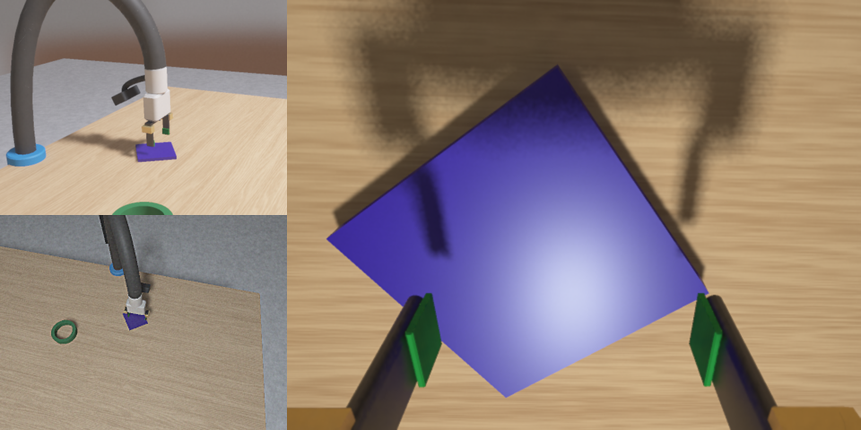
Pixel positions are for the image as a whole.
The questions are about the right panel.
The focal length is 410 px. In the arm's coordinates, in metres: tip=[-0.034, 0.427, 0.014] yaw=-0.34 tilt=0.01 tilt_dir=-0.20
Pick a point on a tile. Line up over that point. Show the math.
Tile: at (525, 241)
Where the gripper would land: (565, 274)
Offset right in the image ≈ -0.013 m
Offset up in the image ≈ 0.012 m
Image right, in the arm's axes = (cos(yaw), sin(yaw)) = (cos(-0.34), sin(-0.34)) = (0.943, -0.333)
Image up, in the arm's axes = (-sin(yaw), cos(yaw)) = (0.333, 0.943)
Move = offset right * image right + offset up * image up = -0.013 * (0.943, -0.333) + 0.012 * (0.333, 0.943) = (-0.008, 0.016) m
Target = tip + move = (-0.034, 0.427) + (-0.008, 0.016) = (-0.042, 0.443) m
Distance to move = sqrt((-0.008)^2 + 0.016^2) = 0.018 m
Lined up before the move (within 0.02 m)? 0.018 < 0.02, so yes
